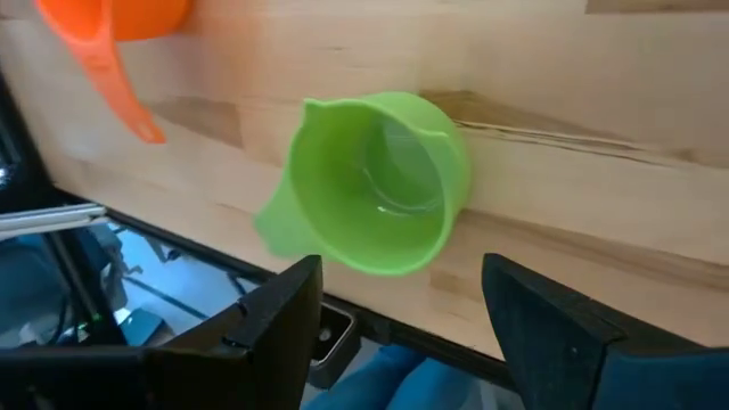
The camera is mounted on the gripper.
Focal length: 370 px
1. Tell me the sideways distance I'd have to cover to line up with the green cup at (376, 181). Round it.
left: 1 cm
2. How far ahead of the fingertips is the green cup at (376, 181), measured along the gripper's pointing direction? Round it.
10 cm
